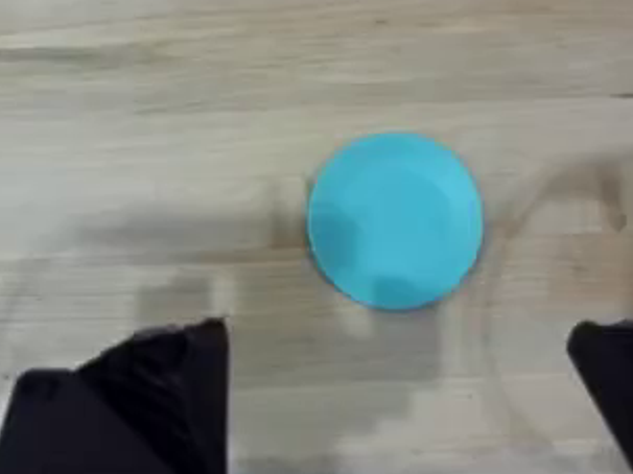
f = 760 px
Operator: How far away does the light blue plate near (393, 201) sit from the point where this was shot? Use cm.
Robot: 49.8 cm
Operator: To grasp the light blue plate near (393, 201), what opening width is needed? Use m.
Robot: 0.113 m
